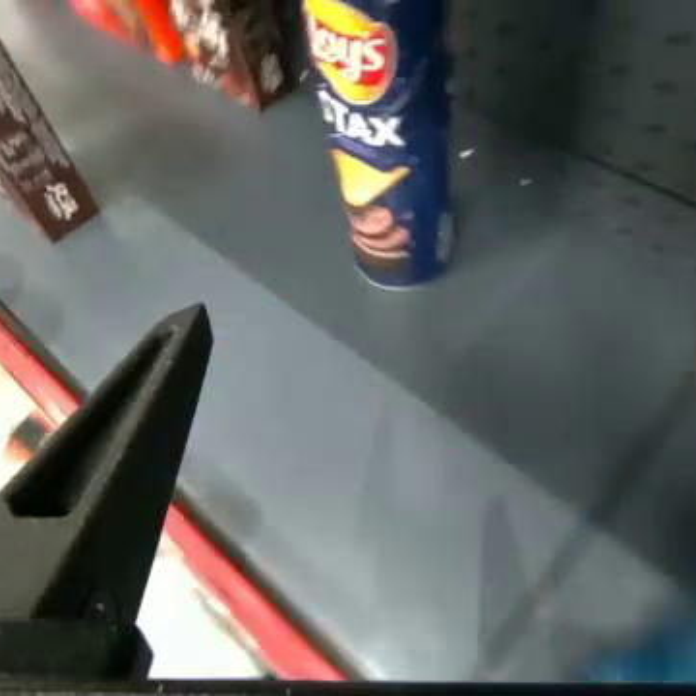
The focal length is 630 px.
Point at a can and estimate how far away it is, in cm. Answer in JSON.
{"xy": [374, 37], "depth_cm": 26.1}
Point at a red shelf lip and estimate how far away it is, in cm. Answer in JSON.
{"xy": [289, 650], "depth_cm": 30.5}
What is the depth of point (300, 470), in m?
0.341
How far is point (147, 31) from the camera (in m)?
0.553
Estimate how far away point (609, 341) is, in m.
0.374
